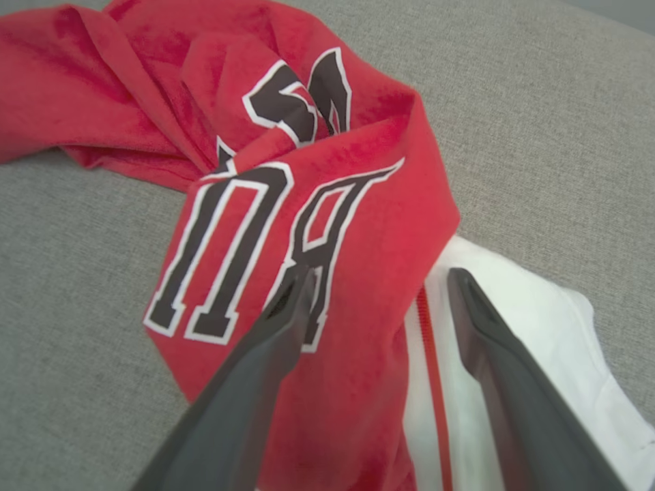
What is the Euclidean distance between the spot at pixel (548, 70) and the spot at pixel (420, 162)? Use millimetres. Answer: roughly 180 millimetres
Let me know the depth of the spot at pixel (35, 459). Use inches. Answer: roughly 6.1 inches
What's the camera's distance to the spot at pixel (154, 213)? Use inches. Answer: roughly 6.9 inches
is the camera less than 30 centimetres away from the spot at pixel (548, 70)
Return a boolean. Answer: true
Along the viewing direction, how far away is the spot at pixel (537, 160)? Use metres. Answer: roughly 0.177 metres
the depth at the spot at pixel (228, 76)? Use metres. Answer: roughly 0.139 metres
